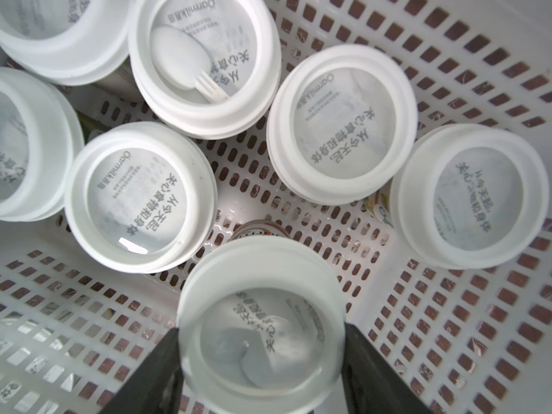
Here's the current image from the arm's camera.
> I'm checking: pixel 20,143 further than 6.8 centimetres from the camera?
Yes.
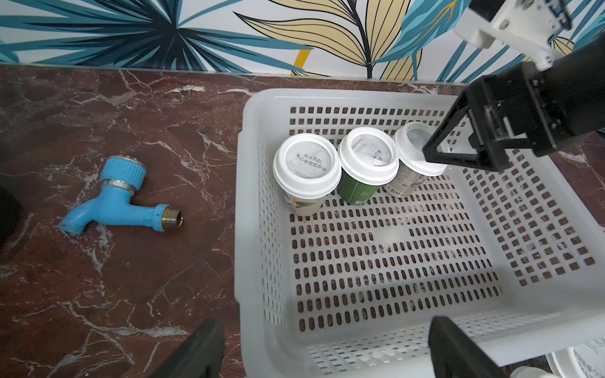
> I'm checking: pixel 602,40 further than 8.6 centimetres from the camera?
Yes.
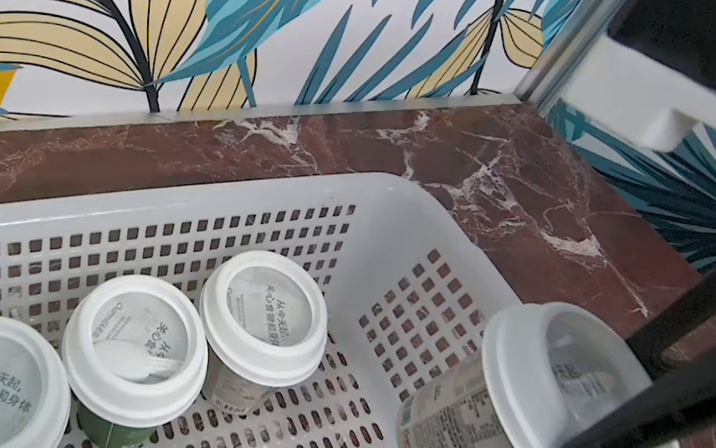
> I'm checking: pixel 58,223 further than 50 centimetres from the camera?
No.
